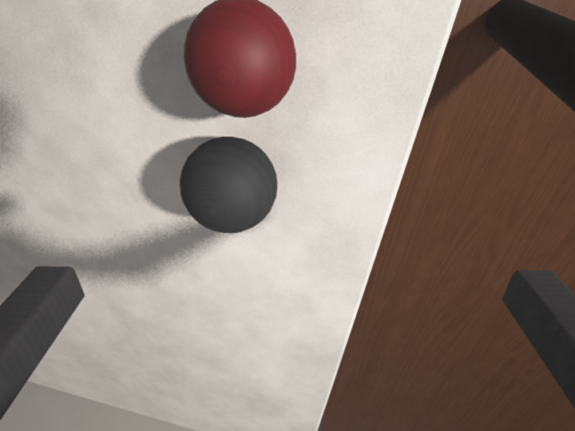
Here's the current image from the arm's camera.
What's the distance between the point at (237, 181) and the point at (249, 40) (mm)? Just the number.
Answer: 51
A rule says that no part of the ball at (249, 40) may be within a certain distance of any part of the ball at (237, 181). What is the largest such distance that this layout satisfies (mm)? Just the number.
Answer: 13
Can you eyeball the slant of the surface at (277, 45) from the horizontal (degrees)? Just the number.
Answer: 63
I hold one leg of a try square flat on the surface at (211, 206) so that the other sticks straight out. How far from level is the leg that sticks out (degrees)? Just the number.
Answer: 81
